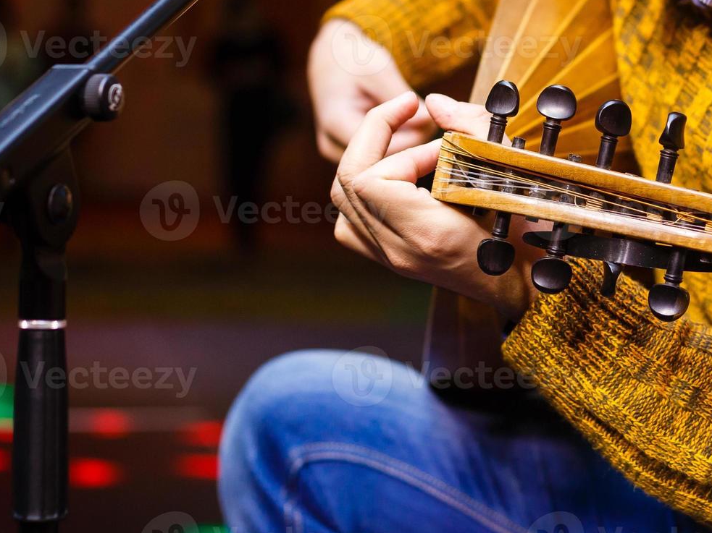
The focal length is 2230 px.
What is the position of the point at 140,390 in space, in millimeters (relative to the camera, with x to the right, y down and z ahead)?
(-632, 363, 6567)

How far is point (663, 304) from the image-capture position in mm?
1628

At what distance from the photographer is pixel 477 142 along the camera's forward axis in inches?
67.2

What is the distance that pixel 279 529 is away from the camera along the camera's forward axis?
2464 mm

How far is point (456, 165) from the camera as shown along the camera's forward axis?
175cm

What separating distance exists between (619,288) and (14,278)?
8743mm

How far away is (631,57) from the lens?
2.57m

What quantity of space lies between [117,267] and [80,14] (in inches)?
140

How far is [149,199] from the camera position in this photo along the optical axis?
16272 mm

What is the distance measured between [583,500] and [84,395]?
13.6ft

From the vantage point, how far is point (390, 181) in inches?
70.0

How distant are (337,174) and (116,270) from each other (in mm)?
8864

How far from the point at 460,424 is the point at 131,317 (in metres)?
5.98

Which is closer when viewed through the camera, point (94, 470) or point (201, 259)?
point (94, 470)

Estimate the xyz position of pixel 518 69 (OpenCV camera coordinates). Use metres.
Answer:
(0.19, -0.23, 2.61)

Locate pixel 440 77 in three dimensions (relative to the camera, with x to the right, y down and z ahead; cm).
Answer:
(12, -27, 314)

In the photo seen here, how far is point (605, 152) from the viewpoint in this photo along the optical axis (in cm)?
170

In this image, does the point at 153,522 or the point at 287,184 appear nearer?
the point at 153,522

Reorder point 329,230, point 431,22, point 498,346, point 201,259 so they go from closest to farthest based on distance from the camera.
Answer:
point 498,346 < point 431,22 < point 201,259 < point 329,230

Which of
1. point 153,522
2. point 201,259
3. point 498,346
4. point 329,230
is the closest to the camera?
point 498,346

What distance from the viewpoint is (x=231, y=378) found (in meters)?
6.66

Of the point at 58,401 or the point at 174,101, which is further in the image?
the point at 174,101

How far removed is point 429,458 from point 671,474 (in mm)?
570
